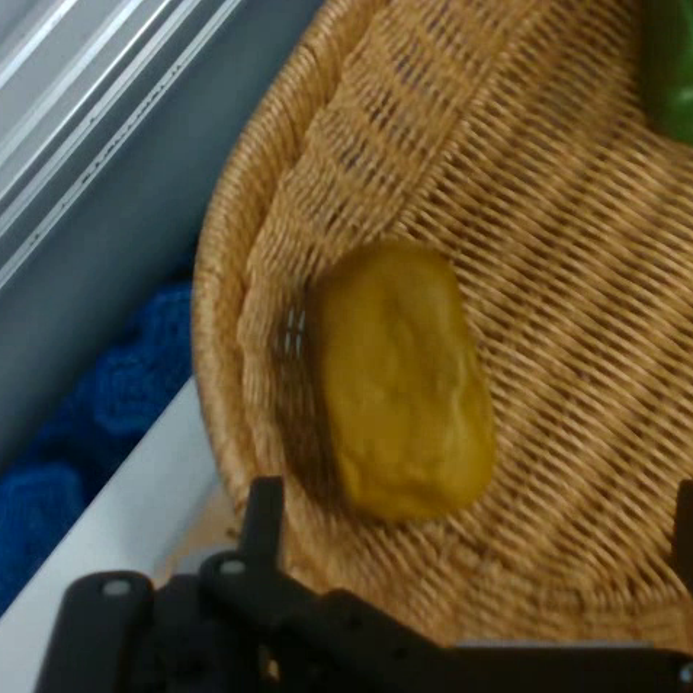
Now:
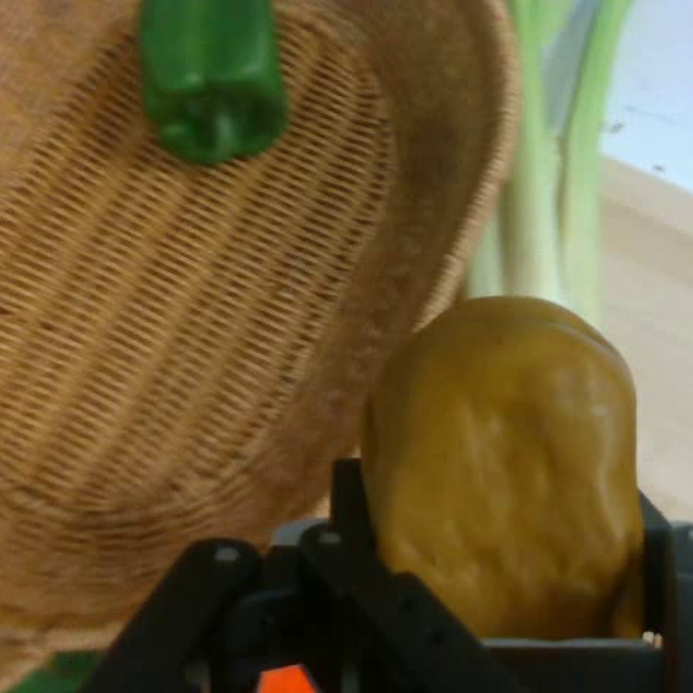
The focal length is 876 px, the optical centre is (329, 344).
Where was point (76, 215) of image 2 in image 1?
[528, 199]
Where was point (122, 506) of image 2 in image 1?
[603, 582]
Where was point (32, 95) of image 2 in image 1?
[477, 49]
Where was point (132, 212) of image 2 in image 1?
[603, 201]
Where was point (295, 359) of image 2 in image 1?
out of view
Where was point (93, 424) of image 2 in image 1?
[558, 469]
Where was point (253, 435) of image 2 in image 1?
out of view
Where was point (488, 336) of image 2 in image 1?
out of view
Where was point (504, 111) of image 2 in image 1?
out of view
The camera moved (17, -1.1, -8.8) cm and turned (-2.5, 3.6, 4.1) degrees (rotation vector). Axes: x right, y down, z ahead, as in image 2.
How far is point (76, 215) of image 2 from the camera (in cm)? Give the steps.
Same point in image 1: (528, 199)
Lens distortion: small
Without the rotation = (528, 199) rotated by (2.5, -3.6, -4.1) degrees = (460, 149)
Disparity in x = 460 - 76 = 384 px
Pixels from centre = 460 - 329 = 131 px
Depth = (focal length * move right - pixels from centre * move ahead) / disparity = (876 * 17 - 131 * (-8.8)) / 384 = (14892 - (-1152.8)) / 384 = 16044.8 / 384 = 41.8 cm
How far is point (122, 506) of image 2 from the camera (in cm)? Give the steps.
Same point in image 1: (603, 582)
Lens distortion: small
Without the rotation = (603, 582) rotated by (2.5, -3.6, -4.1) degrees = (556, 520)
Disparity in x = 556 - 122 = 434 px
Pixels from centre = 556 - 329 = 227 px
Depth = (focal length * move right - pixels from centre * move ahead) / disparity = (876 * 17 - 227 * (-8.8)) / 434 = (14892 - (-1997.6)) / 434 = 16889.6 / 434 = 38.9 cm
